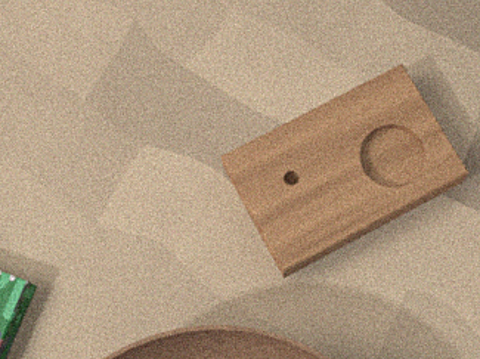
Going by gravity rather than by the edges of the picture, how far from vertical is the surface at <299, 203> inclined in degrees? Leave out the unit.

90

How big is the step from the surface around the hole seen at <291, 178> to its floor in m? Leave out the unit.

0.005

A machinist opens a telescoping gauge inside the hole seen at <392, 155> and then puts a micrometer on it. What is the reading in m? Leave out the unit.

0.020

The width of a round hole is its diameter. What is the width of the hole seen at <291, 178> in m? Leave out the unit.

0.005

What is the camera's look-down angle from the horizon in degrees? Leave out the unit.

74

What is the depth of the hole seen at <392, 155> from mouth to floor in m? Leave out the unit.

0.004

